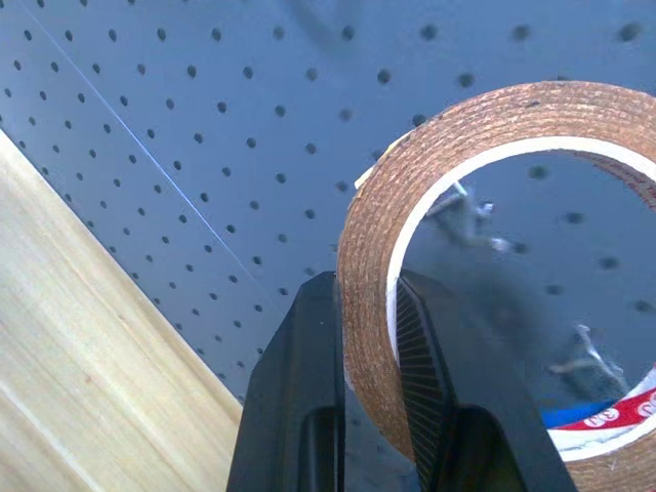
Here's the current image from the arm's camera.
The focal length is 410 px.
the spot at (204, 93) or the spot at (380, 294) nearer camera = spot at (380, 294)
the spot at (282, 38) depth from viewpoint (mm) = 177
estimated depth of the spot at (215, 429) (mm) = 276
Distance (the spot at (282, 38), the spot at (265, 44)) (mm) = 9
